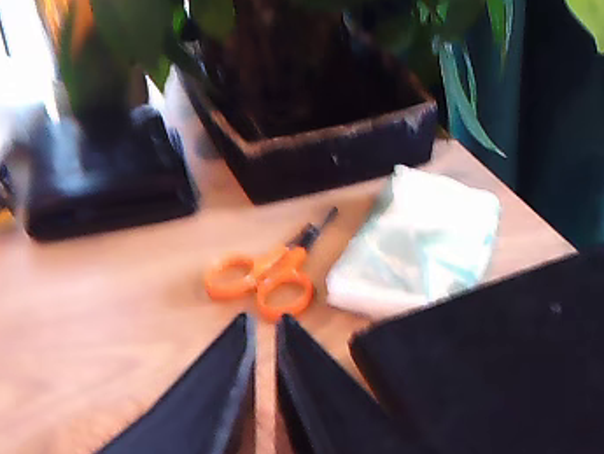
shallower of the surface at column 456, row 0 and the surface at column 203, row 188:
the surface at column 456, row 0
sensor-to-surface at column 238, row 221 distance:
44.9 centimetres
the surface at column 452, row 351 depth (from camera):
32.7 centimetres
the surface at column 114, row 28 distance to camera:
40.3 centimetres
depth of the surface at column 258, row 177:
44.5 centimetres
distance from camera to the surface at column 242, row 244:
43.2 centimetres
